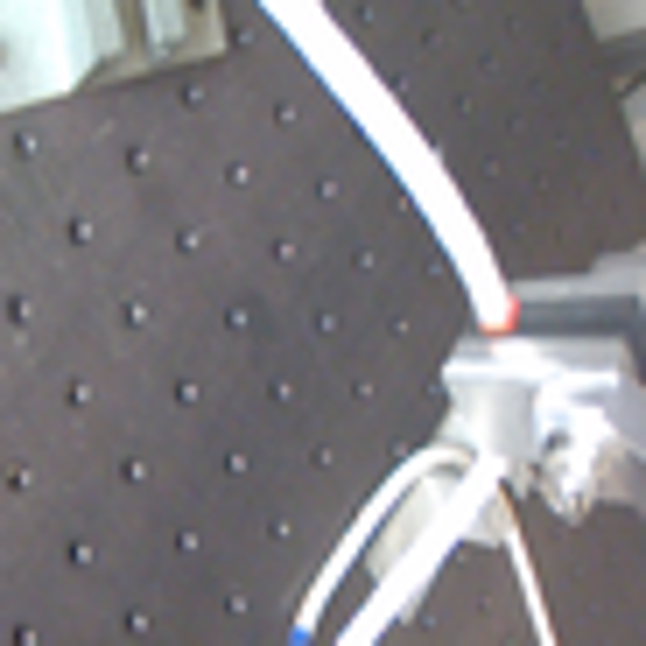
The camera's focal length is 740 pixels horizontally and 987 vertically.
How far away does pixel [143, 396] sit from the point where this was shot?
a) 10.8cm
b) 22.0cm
b

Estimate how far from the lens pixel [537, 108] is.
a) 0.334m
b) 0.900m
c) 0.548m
a

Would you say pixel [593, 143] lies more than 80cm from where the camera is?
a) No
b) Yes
a

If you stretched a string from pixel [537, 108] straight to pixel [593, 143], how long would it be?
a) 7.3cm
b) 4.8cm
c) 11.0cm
b

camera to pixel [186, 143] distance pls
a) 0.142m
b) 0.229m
b

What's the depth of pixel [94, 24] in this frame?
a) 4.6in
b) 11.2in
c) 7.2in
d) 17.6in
c

